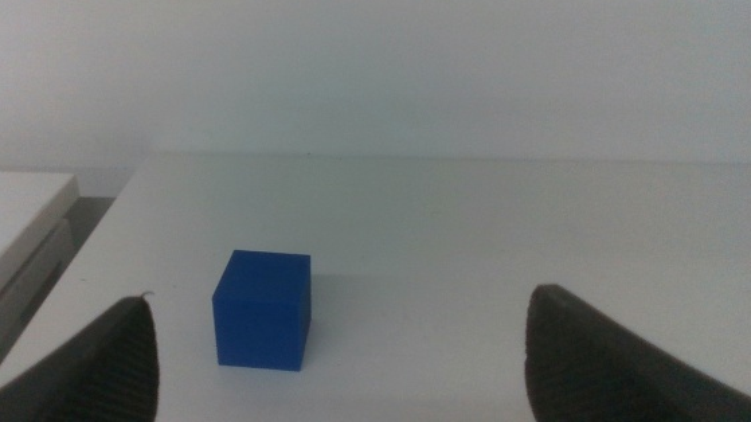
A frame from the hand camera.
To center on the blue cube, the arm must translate left.
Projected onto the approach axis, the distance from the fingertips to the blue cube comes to 0.192 m.
